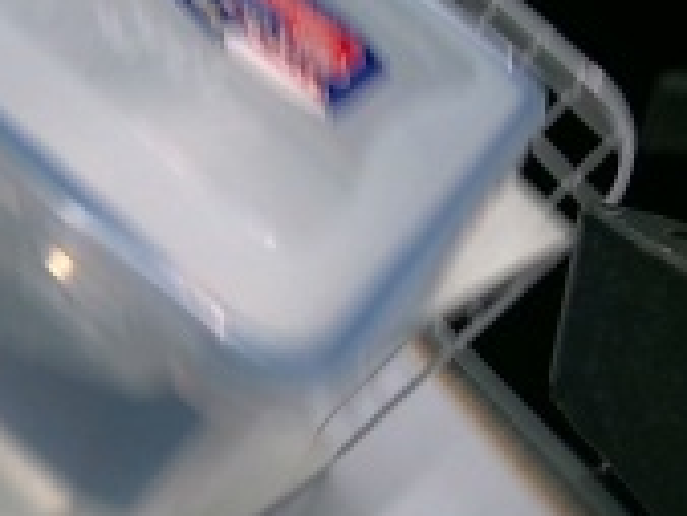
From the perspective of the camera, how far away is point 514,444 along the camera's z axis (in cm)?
61.8

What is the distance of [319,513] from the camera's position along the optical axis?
479 millimetres

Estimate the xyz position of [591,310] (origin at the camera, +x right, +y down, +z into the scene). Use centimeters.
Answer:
(2.8, 0.6, 11.0)

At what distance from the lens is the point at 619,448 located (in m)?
0.11

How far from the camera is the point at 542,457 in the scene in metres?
0.62

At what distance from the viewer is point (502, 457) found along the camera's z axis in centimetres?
60.2

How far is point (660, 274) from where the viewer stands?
9.9 centimetres

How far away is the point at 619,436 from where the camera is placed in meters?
0.11

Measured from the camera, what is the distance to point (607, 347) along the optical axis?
0.11 meters

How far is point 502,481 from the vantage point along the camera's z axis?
58.5cm

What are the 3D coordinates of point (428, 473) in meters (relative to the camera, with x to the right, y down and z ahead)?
(0.050, 0.131, 0.550)
